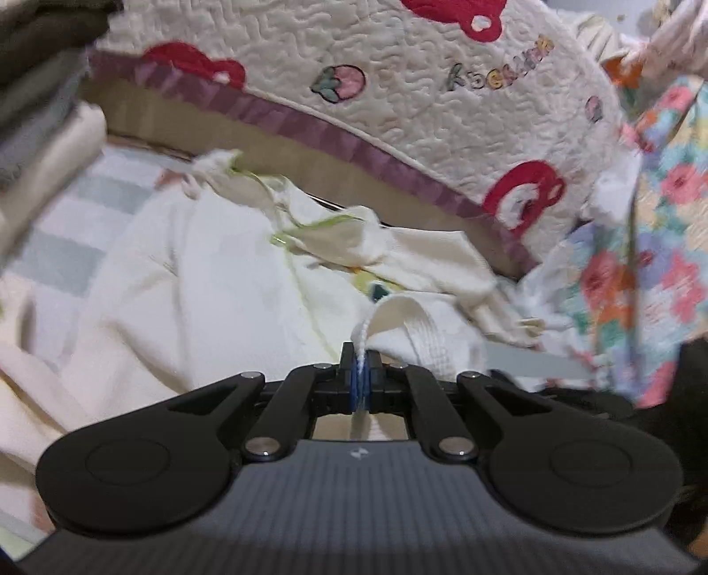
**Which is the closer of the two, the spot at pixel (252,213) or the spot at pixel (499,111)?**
spot at pixel (252,213)

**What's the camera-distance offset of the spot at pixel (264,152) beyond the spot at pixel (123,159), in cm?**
12.2

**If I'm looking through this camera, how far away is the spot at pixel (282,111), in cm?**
45.4

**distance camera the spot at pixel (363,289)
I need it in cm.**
40.2

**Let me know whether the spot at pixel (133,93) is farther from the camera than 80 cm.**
Nope

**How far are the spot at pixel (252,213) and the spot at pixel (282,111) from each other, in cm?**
18.8

